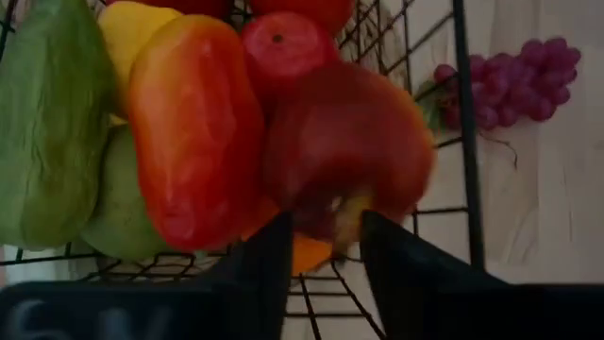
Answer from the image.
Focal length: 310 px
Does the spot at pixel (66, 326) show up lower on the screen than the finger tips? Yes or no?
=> Yes
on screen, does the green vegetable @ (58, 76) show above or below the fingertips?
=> Above
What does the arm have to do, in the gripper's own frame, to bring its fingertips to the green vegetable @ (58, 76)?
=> 0.119 meters to the left, then 0.050 meters up, then 0.042 meters forward
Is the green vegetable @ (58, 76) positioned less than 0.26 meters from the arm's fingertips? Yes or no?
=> Yes
